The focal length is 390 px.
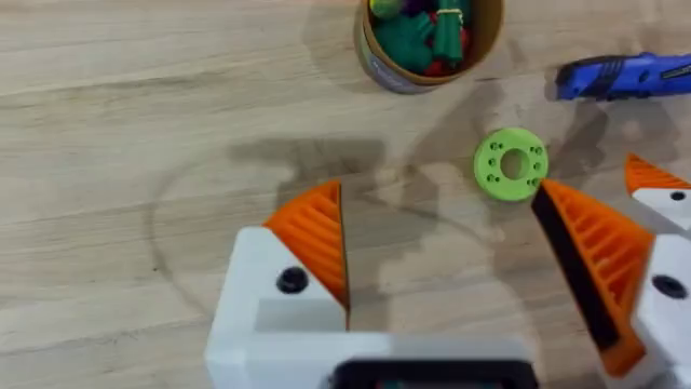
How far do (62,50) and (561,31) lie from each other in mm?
545

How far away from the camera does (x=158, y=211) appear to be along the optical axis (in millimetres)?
404

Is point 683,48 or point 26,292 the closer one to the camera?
point 26,292

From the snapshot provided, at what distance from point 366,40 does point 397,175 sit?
145 millimetres

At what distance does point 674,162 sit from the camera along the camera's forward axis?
485 mm

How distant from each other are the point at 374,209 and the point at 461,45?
188 millimetres

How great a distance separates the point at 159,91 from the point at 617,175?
0.53 meters

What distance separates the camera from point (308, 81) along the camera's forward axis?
423 millimetres

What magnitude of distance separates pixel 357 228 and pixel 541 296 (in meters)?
0.23

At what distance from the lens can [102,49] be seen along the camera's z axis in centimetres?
39.3

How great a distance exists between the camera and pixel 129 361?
1.322 feet

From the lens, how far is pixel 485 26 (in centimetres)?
39.1

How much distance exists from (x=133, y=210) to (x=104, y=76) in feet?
0.45

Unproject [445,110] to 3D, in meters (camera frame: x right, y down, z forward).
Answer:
(0.117, -0.100, 0.448)

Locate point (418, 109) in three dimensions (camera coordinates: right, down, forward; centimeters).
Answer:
(8.6, -10.0, 44.3)

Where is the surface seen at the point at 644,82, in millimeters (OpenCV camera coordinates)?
(333, -128, 434)

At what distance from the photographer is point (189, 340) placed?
0.41m

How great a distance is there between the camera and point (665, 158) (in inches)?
19.02

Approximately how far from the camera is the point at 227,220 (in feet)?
1.36
